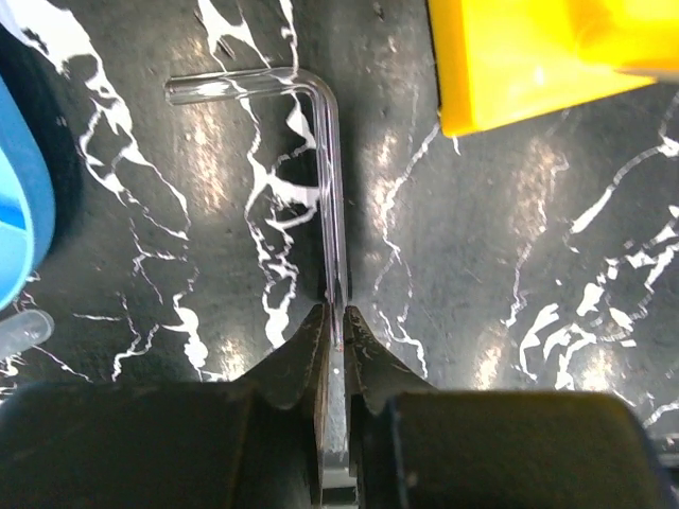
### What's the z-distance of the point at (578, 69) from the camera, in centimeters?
10.7 cm

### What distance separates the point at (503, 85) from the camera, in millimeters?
108 mm

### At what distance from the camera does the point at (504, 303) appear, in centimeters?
16.2 cm

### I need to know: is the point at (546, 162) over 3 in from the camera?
yes

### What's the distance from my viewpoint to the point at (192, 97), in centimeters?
11.7 cm

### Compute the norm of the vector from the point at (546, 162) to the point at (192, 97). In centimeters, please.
11.2 cm

